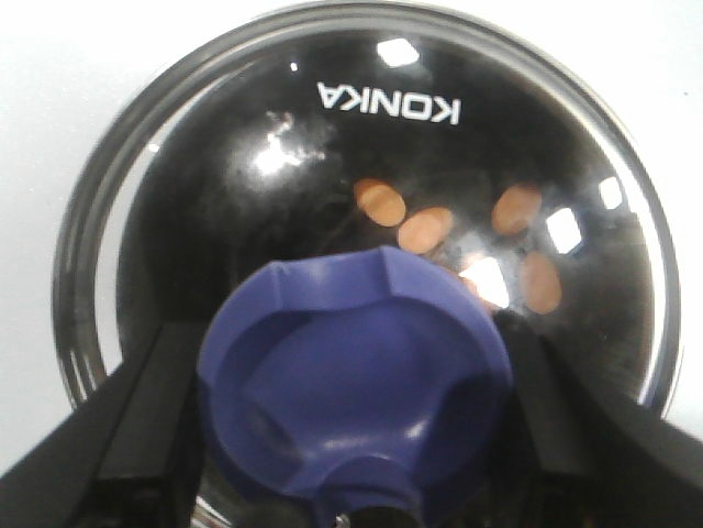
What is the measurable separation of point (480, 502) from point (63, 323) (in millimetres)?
136

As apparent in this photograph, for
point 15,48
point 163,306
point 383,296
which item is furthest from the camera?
point 15,48

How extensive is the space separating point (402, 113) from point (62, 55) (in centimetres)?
18.0

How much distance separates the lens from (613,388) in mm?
86

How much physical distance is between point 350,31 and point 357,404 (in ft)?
0.42

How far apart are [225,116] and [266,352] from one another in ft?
0.36

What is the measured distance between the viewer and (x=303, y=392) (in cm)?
9.0

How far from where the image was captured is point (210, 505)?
0.490 feet

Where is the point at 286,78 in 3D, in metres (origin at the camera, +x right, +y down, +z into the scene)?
(-0.022, -0.053, 0.178)

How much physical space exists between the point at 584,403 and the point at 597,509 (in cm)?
1.6

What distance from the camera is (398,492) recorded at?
0.08 meters

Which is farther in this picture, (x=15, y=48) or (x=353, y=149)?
(x=15, y=48)

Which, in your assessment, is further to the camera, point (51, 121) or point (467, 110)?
point (51, 121)

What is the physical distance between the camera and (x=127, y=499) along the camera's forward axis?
0.07 m

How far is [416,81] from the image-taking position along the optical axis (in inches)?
7.02

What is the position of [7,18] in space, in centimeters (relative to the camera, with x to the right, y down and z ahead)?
(-16.6, -10.6, 26.0)

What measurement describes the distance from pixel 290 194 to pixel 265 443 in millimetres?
106

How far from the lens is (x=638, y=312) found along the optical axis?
18.5 cm

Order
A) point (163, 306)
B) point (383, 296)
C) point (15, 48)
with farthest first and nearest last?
1. point (15, 48)
2. point (163, 306)
3. point (383, 296)

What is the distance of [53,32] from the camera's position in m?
0.26

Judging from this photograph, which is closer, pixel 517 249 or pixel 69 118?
pixel 517 249

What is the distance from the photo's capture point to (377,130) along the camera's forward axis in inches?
7.11

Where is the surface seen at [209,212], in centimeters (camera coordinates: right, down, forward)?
(-4.8, -0.9, 18.1)
